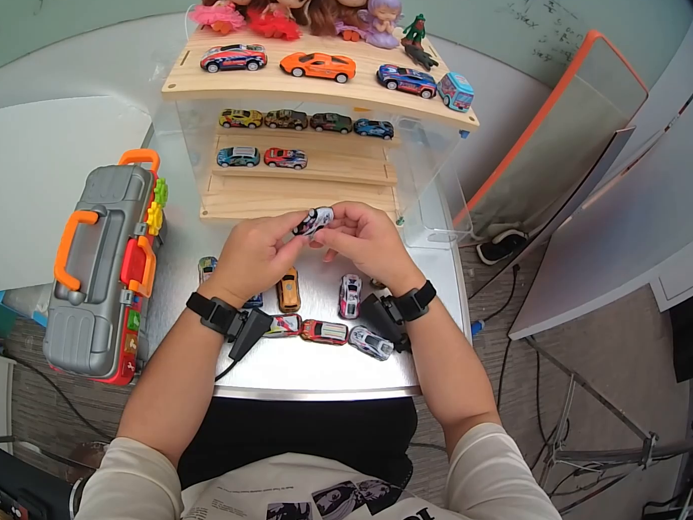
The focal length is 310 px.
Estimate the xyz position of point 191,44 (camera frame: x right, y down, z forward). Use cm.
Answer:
(-16.4, -24.8, 25.4)

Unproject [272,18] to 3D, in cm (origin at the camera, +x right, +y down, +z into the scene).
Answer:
(-7.2, -27.9, 26.7)

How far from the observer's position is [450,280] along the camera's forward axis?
20.09 inches

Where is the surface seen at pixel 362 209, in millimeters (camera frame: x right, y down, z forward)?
(20, -63, 383)

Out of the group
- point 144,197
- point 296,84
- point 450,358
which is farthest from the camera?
point 450,358

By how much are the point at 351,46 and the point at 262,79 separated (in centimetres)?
13.9

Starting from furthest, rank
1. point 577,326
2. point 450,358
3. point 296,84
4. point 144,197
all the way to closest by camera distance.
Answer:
1. point 577,326
2. point 450,358
3. point 144,197
4. point 296,84

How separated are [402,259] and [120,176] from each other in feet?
1.201

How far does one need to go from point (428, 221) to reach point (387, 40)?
323 mm

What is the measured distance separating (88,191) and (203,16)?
25.6cm

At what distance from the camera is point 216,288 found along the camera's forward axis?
1.097 ft

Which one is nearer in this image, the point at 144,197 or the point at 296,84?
the point at 296,84

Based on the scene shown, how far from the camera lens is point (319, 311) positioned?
1.400 ft

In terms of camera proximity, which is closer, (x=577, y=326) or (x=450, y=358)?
(x=450, y=358)

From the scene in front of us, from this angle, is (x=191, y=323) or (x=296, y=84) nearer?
(x=296, y=84)

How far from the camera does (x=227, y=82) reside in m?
0.236

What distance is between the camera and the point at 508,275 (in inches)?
59.60

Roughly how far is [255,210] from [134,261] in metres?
0.209

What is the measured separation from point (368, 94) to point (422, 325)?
28.0cm

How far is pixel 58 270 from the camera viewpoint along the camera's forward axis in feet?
0.690

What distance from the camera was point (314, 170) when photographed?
467 mm

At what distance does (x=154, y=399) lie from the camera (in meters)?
0.262

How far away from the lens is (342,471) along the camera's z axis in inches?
13.14
